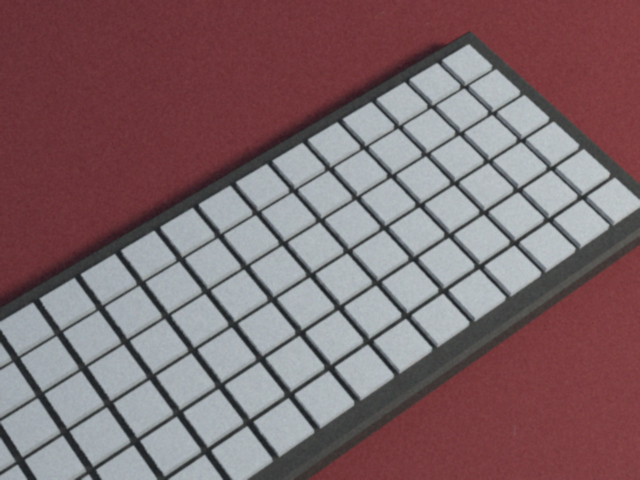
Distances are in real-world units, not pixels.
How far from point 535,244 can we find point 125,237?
6.66 inches

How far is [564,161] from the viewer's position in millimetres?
505

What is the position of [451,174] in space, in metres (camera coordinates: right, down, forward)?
(0.056, -0.028, 0.498)

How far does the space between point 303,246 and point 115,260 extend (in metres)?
0.077

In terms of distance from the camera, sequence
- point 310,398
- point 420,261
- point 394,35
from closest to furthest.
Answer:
point 310,398
point 420,261
point 394,35

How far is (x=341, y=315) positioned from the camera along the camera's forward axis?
46.1cm

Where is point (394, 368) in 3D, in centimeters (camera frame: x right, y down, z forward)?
(2.9, 5.0, 45.1)

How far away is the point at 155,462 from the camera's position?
16.87 inches

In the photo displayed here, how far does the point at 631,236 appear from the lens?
0.484 meters

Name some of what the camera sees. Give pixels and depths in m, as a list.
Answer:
- keyboard (313, 285): 0.468 m

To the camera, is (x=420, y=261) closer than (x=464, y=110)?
Yes

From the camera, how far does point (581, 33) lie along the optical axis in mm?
564

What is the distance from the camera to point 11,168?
1.715ft

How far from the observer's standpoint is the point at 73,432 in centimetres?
43.5

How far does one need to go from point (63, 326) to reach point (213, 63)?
0.160m

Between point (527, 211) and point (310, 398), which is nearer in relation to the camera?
point (310, 398)

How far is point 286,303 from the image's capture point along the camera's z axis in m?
0.464

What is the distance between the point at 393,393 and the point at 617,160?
0.160 metres
